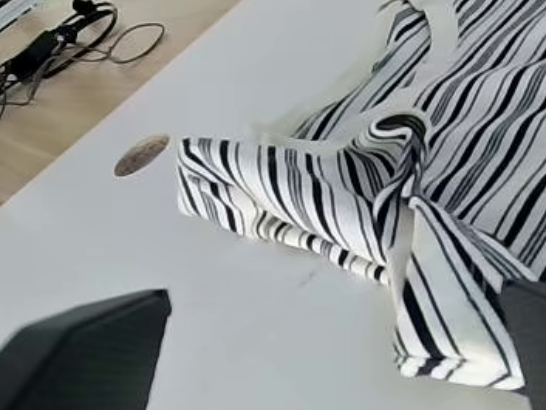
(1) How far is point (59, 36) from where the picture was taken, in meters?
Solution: 0.877m
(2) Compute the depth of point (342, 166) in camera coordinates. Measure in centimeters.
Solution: 22.1cm
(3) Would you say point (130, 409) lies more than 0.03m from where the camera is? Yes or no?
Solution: yes
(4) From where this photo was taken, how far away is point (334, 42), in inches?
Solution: 15.0in
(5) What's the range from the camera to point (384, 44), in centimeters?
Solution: 33.5cm
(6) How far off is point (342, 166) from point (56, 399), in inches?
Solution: 7.0in
